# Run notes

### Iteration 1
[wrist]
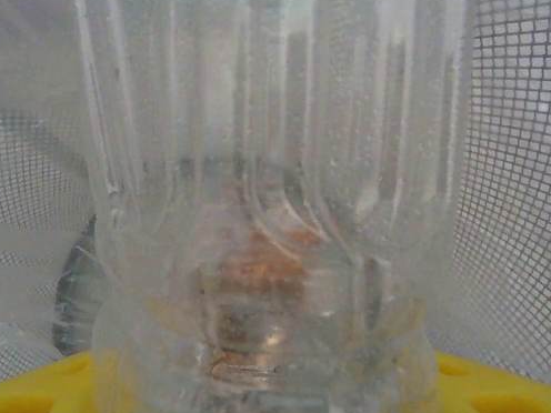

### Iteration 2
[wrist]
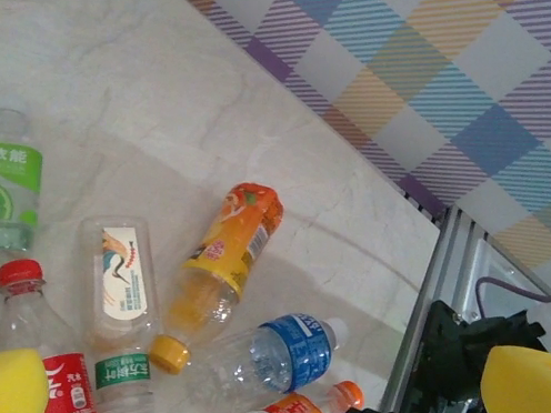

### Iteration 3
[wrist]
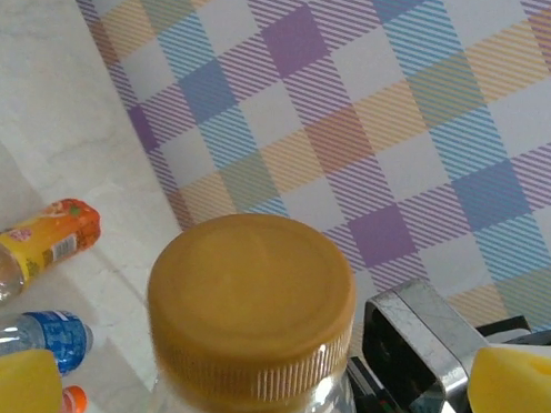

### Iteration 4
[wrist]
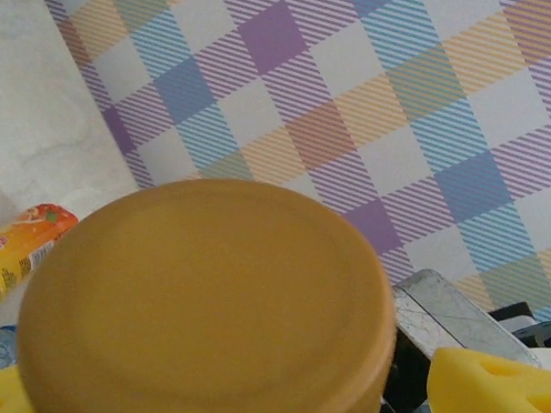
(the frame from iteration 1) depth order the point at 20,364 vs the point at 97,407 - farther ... The point at 20,364.
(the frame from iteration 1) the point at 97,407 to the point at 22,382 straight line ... 13 mm.
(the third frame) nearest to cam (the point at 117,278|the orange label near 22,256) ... The orange label near 22,256.
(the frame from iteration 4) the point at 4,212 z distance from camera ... 457 mm.
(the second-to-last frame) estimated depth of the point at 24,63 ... 561 mm.
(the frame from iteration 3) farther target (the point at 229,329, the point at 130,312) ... The point at 130,312.
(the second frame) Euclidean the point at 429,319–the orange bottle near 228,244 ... 309 mm.
